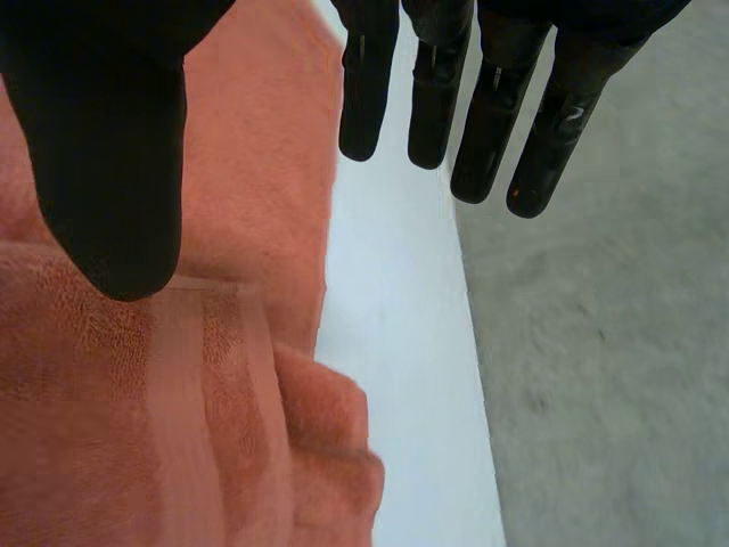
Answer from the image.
Distance from the surface at 645,263 to the surface at 461,400? No need to be exact. Answer: 11 inches
What distance separates the surface at 461,400 from the camera? No need to be exact. Answer: 23 inches
Please compute the straight-line distance between the surface at 665,386 and the surface at 385,164. No need to be exact. Answer: 17 inches
Estimate depth: the surface at 609,471. No need to be exact. Answer: 21 inches
Is the separation between the surface at 665,386 and the camera under 40 inches? Answer: Yes
